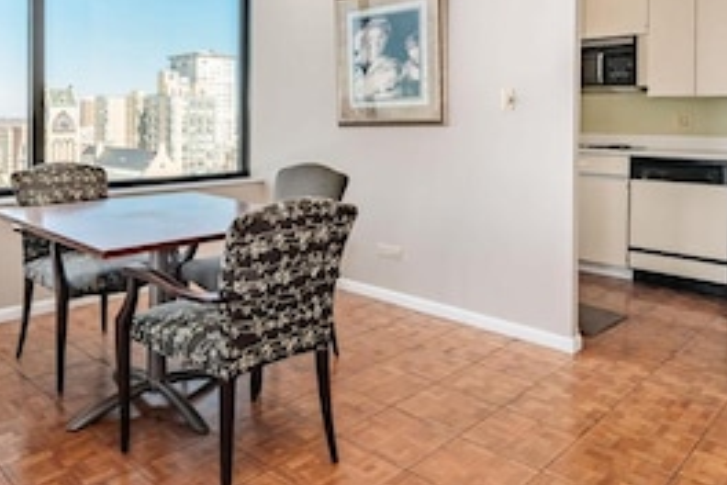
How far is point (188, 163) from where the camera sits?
15.1 feet

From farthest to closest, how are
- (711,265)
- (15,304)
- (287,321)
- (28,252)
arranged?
(711,265), (15,304), (28,252), (287,321)

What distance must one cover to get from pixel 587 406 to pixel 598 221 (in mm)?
2372

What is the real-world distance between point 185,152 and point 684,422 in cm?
345

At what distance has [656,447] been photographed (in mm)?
2537

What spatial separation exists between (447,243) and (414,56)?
45.4 inches

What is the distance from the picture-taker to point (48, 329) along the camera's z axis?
141 inches

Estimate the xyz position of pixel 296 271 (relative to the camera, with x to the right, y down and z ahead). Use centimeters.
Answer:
(-23, 7, 209)

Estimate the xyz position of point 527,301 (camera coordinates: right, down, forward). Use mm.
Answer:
(865, 268, 3568)

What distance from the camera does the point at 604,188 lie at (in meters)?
4.82

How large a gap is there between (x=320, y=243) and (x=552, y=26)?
190cm

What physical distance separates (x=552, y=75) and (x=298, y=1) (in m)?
2.08

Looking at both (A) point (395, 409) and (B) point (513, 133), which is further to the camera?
(B) point (513, 133)

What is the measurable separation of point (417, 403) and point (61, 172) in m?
2.08

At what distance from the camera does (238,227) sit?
188 cm

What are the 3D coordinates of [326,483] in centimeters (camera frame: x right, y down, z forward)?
(-14, 75, 226)

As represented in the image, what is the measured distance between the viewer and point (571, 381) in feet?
10.1

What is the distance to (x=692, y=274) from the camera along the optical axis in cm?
449

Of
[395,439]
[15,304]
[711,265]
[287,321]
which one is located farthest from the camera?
[711,265]

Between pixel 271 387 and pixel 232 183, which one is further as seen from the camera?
pixel 232 183

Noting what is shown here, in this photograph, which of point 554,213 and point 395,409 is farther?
point 554,213

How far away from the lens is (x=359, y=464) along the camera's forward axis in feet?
7.80

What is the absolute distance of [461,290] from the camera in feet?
12.7
